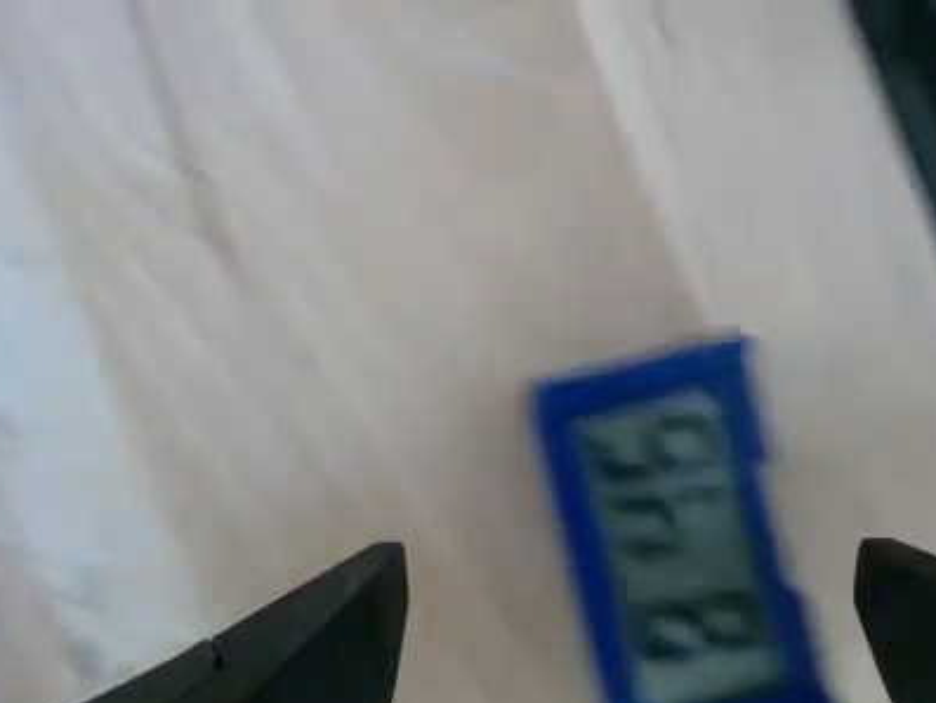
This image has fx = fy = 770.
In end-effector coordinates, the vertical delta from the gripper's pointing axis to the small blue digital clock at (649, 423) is 15 mm up.
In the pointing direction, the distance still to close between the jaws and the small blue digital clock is 20 mm.
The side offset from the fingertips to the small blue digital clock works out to 5 mm to the right.
